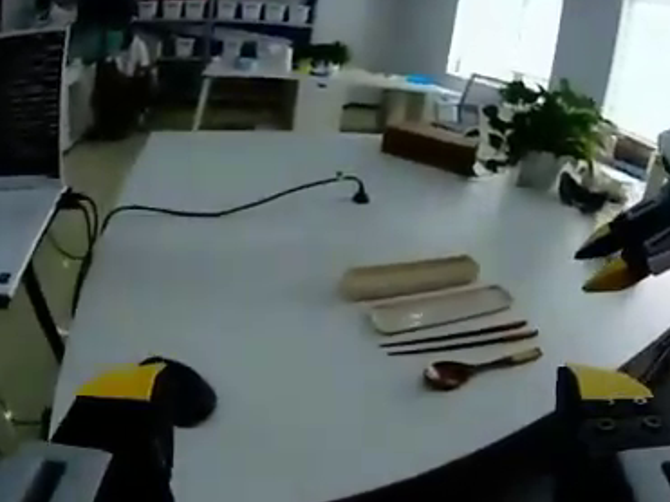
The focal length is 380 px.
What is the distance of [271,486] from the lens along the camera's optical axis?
0.983 ft

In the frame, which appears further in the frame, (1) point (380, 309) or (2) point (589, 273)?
(2) point (589, 273)

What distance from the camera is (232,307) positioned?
51.2 cm

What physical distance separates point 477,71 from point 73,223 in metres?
4.50

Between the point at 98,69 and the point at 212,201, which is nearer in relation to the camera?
the point at 212,201

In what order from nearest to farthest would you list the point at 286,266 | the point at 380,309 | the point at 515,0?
the point at 380,309 → the point at 286,266 → the point at 515,0

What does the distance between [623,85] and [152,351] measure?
3344 mm

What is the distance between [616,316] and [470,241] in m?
0.33

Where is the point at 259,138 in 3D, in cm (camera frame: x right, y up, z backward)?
(-26.2, 37.1, -123.0)

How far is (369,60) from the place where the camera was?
5.94 m

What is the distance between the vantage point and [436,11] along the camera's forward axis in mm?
4670

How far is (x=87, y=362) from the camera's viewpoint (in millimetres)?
381

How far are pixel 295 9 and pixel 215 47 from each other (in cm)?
144.7

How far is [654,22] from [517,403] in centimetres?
315.3

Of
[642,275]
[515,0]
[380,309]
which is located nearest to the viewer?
[642,275]

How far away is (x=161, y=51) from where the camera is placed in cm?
520.7

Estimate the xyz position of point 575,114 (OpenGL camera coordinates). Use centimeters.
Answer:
(77.4, 42.6, -100.1)

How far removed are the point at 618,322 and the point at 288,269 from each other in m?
0.57

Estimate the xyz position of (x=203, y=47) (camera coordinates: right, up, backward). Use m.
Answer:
(-2.257, 3.188, -5.331)

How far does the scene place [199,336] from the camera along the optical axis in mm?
457

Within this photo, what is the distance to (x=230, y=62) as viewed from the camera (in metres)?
3.66

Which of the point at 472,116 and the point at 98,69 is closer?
the point at 472,116

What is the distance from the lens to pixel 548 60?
2.99m
